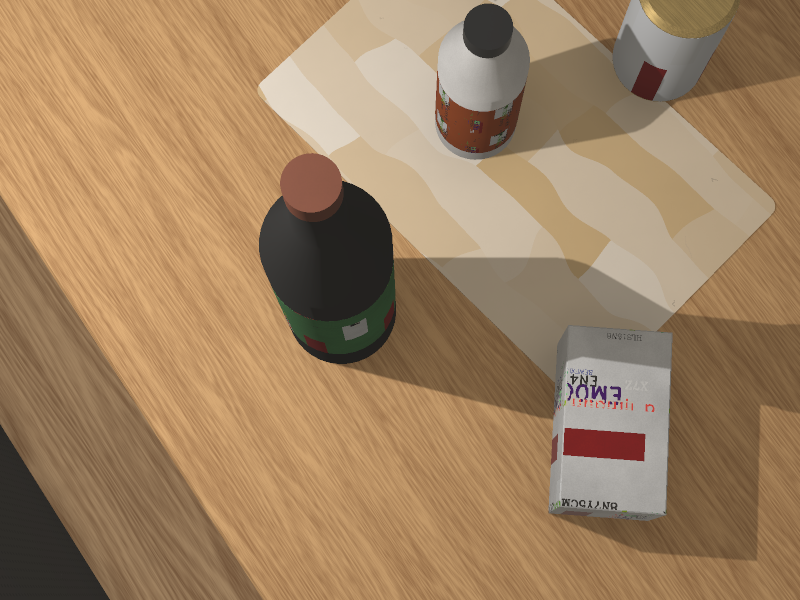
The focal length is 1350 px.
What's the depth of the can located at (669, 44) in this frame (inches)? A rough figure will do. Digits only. 35
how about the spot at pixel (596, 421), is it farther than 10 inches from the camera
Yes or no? yes
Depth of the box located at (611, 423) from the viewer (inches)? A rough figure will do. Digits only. 34
